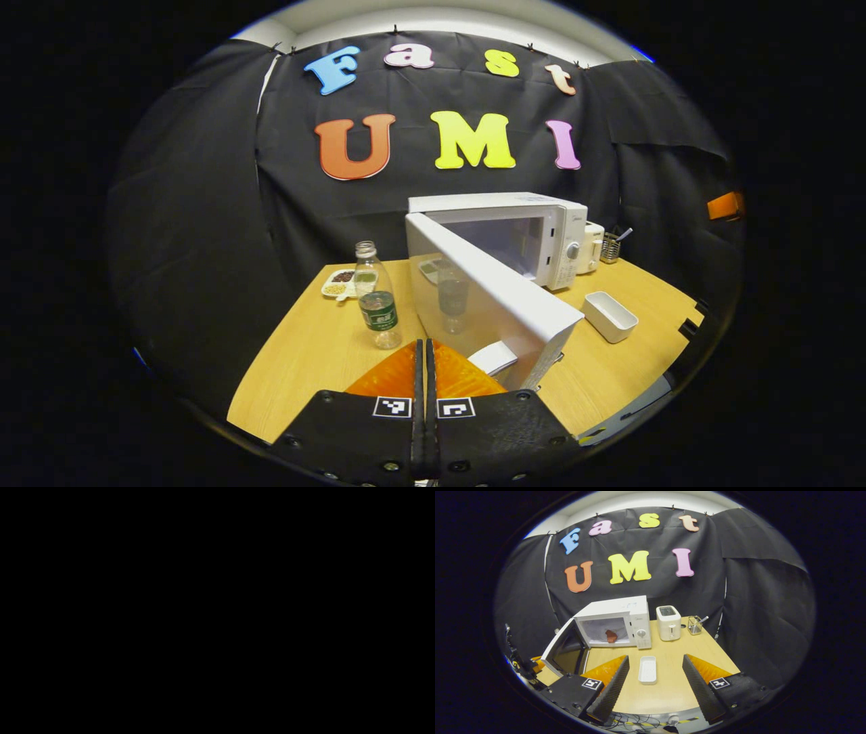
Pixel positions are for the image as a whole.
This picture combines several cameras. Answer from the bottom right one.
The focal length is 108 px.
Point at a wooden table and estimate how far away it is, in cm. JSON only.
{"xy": [670, 686], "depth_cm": 33.2}
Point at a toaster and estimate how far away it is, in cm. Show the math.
Pixel: (669, 622)
Endpoints: (659, 624), (680, 621)
Size in the image = √((680 − 659)² + (624 − 621)²) = 21 px
Physical size ≈ 12.2 cm
Depth = focal length × physical size ÷ size in the image = 108 × 12.2 ÷ 21 = 62.7 cm
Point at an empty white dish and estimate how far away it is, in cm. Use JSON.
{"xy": [647, 670], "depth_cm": 42.1}
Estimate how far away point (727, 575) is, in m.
0.810
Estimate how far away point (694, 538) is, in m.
0.705
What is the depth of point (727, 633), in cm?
97.4
